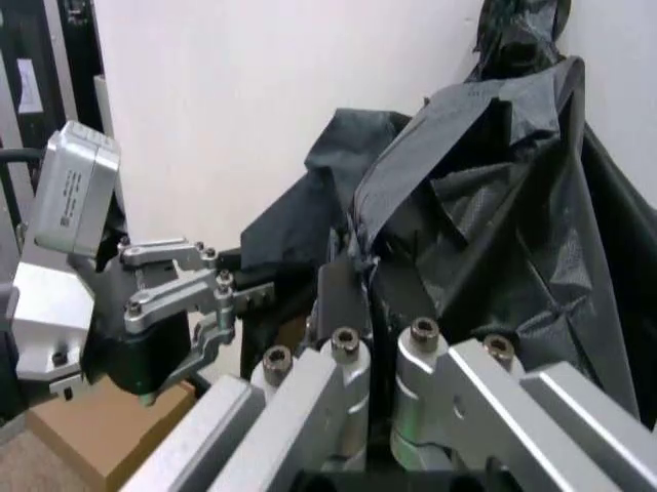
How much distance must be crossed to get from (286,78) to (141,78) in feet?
1.177

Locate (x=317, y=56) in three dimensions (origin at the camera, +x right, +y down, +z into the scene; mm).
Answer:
(-7, -176, 406)

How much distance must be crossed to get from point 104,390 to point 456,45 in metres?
0.803

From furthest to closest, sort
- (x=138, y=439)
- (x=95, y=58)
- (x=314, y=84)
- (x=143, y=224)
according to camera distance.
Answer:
(x=95, y=58), (x=143, y=224), (x=138, y=439), (x=314, y=84)

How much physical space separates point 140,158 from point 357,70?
0.525 metres

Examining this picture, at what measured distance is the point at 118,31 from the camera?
24.89 inches

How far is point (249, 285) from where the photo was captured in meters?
0.204

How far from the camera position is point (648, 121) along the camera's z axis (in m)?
0.255

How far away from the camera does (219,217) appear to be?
586 mm

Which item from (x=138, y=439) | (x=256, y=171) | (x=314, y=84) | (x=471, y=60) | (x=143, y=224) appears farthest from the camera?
(x=143, y=224)

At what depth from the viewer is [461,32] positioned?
0.314 meters

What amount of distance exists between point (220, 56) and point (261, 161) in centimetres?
13.3

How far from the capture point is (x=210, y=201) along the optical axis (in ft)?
1.935

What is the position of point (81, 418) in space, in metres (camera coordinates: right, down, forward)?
(-0.475, 0.251, 0.649)

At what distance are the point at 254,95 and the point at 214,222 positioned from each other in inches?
7.93

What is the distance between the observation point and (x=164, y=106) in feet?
1.978

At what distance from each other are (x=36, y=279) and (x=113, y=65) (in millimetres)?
666

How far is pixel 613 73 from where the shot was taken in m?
0.260

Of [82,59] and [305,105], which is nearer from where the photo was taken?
[305,105]

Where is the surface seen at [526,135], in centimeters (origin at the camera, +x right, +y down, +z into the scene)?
(8.7, -3.6, 14.1)

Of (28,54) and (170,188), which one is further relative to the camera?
(28,54)

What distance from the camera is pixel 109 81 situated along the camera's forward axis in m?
0.692

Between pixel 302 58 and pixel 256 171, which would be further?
pixel 256 171
